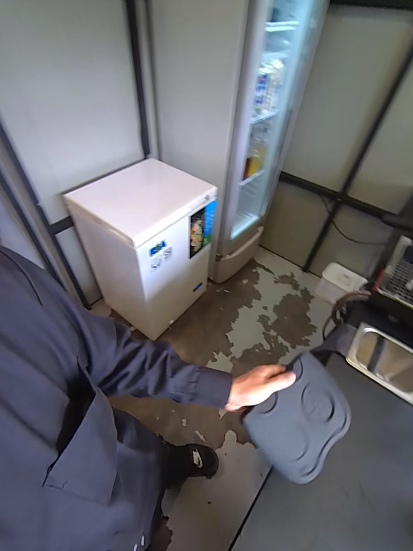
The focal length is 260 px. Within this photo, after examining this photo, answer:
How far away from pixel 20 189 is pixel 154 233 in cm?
57.9

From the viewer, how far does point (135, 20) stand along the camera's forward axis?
3.279 ft

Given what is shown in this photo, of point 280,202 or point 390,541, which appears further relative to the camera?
point 280,202

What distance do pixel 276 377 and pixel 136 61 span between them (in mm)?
1353

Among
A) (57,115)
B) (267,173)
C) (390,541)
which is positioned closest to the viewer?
(390,541)

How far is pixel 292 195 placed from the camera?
76.87 inches

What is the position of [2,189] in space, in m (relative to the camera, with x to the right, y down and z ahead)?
(-0.829, -0.349, 1.058)

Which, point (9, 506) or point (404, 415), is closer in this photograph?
point (9, 506)

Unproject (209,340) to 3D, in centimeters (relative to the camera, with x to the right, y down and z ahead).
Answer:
(2.2, 43.7, 174.4)

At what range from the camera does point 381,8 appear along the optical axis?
1.167 meters

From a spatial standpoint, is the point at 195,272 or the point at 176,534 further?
the point at 195,272

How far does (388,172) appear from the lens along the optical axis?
1.738 meters

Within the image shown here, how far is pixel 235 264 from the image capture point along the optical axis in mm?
2159

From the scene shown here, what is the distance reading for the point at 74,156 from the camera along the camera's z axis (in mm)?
1267

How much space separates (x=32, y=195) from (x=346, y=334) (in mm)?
1292

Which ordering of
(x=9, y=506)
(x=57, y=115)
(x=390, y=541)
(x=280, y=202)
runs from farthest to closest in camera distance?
(x=280, y=202) > (x=57, y=115) > (x=390, y=541) > (x=9, y=506)

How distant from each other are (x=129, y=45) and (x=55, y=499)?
1.390 metres

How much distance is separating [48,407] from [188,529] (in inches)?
52.14

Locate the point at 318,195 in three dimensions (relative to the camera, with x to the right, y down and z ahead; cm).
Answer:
(79.8, -57.1, 185.9)

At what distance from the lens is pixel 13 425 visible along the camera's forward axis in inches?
7.49

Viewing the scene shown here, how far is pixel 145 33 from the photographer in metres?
1.027

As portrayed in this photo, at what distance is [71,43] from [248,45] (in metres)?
0.649

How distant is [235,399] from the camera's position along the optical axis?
1.514ft
